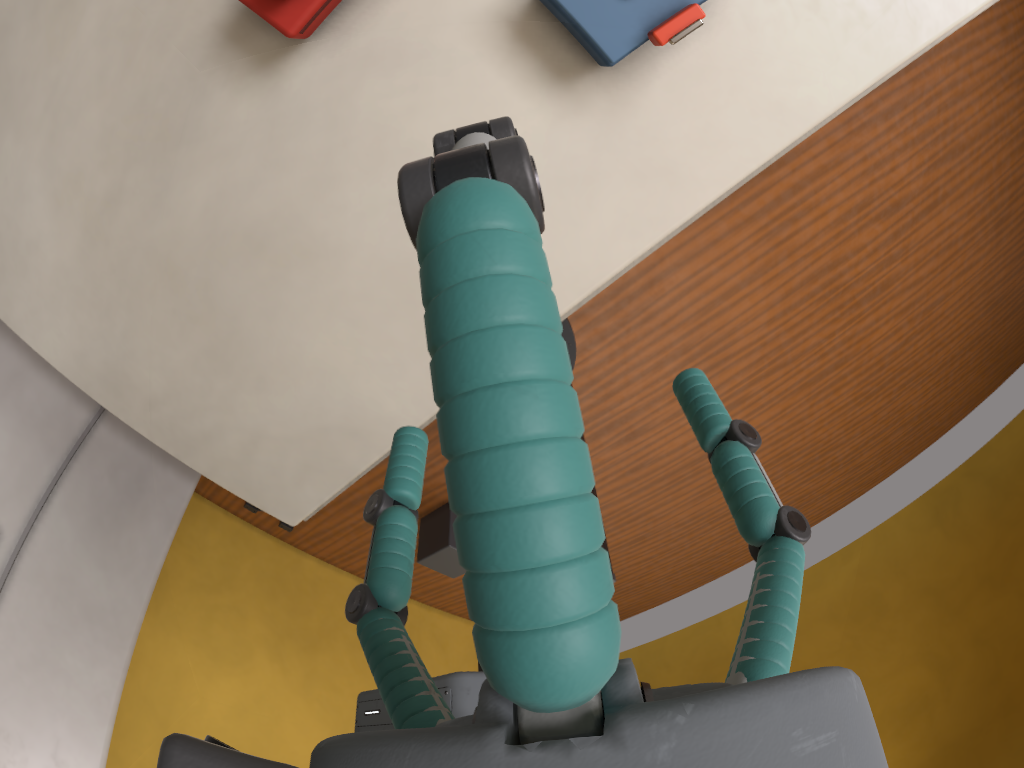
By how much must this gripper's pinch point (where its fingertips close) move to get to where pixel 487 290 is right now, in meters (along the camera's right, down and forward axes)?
(-0.010, 0.007, -0.128)

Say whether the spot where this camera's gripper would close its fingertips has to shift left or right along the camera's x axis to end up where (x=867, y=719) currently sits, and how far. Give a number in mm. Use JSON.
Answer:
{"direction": "right", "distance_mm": 39}

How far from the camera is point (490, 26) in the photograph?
34.1cm

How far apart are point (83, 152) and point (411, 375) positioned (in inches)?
21.65

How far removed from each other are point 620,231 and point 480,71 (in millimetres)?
229

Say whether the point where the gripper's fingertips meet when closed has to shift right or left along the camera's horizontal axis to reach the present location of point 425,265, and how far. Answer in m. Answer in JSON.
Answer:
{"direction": "left", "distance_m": 0.018}

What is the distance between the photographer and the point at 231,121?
370 mm

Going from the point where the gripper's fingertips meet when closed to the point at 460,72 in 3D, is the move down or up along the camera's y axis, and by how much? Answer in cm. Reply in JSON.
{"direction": "up", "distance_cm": 28.0}

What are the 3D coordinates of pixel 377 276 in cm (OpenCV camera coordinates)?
(-15.4, -12.3, 50.5)

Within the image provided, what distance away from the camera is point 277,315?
0.526 m

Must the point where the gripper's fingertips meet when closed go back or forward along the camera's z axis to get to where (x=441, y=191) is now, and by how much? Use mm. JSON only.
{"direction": "back", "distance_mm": 122}

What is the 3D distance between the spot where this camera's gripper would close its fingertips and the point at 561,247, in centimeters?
35.0

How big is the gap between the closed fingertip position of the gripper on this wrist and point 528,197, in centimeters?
12.0

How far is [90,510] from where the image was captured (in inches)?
25.46

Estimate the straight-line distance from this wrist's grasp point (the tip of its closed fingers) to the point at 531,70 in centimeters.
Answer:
34.5

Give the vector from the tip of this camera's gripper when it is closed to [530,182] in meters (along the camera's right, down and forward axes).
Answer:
(-0.005, -0.009, -0.121)

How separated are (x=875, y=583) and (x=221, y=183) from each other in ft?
12.975

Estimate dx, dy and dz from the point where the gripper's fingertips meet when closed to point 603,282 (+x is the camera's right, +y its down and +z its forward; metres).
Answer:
(0.100, -0.103, 0.352)

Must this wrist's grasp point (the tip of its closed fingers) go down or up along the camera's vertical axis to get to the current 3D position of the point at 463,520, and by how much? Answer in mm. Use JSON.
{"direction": "down", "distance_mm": 30}

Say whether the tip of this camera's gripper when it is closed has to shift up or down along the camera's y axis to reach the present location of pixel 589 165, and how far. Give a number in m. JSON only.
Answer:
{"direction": "up", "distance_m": 0.209}
